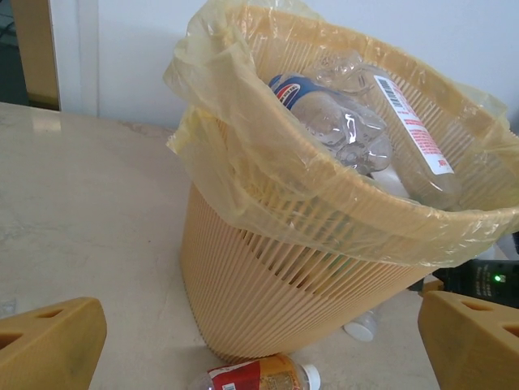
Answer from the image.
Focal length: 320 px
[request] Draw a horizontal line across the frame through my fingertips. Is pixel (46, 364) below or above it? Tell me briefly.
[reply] Pixel (46, 364) appears below the fingertips in the frame.
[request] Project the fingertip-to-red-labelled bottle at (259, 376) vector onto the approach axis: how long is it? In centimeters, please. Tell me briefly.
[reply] 12.4 cm ahead.
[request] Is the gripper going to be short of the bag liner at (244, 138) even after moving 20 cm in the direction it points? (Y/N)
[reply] N
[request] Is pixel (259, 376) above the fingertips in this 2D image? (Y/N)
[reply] N.
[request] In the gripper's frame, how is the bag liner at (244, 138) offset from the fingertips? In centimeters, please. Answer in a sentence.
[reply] It's 0.7 cm left, 2.6 cm up and 8.7 cm forward.
